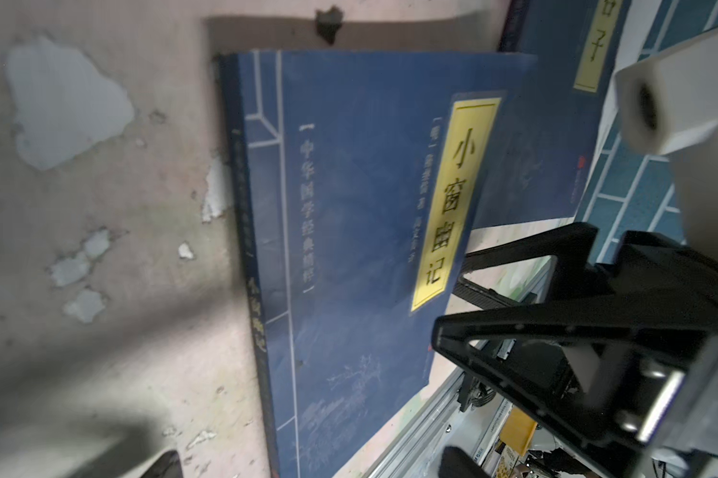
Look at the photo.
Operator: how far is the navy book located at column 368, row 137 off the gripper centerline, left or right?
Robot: About 1.7 centimeters to the right.
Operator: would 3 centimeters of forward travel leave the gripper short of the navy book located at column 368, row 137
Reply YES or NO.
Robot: YES
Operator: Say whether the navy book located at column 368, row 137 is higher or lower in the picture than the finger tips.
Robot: The navy book located at column 368, row 137 is higher in the picture.
